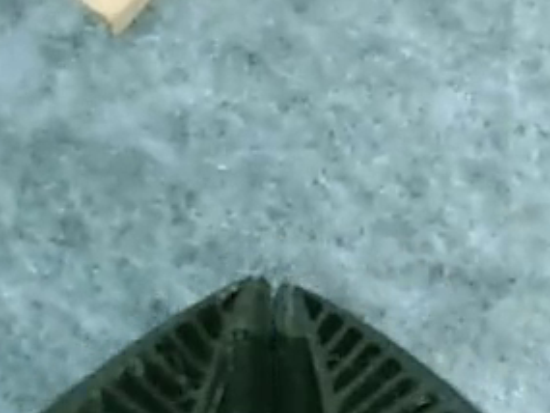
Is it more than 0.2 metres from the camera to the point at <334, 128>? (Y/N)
N
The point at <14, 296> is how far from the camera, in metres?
0.137
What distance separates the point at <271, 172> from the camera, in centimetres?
14.3
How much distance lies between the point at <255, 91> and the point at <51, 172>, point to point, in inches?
1.4
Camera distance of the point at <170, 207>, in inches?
5.5
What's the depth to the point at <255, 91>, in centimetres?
14.4
